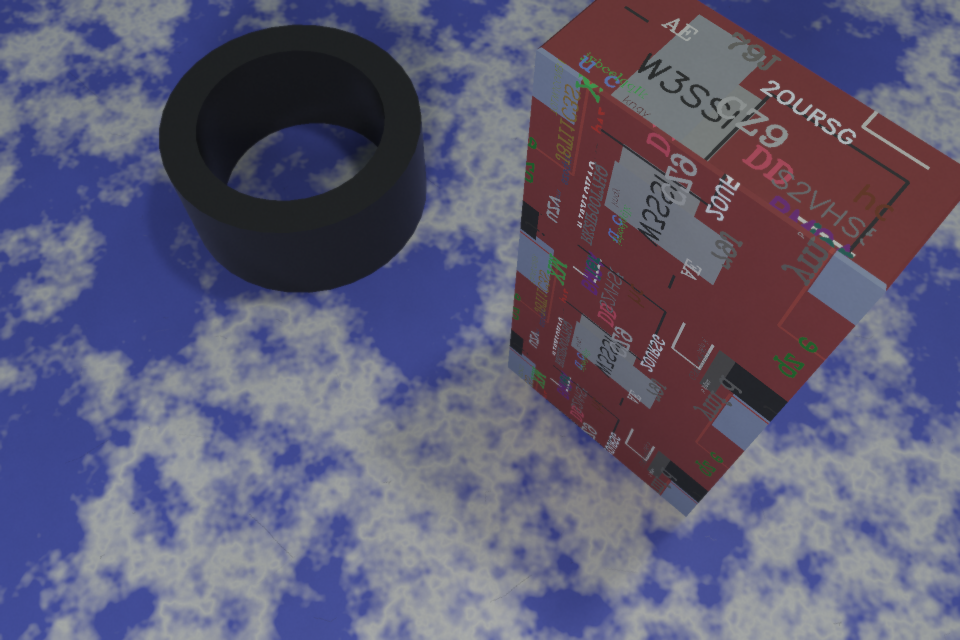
Which is closer to the camera if you compare the box at column 700, row 232 and the spot at column 532, row 246?
The box at column 700, row 232
Judging from the image, how far is the box at column 700, row 232 from the spot at column 532, row 246?
Approx. 75 mm
Guess how far the spot at column 806, row 145 is from the lens.
Approx. 188 mm
How far is it from the spot at column 806, row 145 over to the spot at column 90, row 630?
Approx. 286 mm
What is the depth value of the spot at column 350, row 519?
Approx. 335 mm
camera to the spot at column 90, row 630 distance pls
Approx. 316 mm
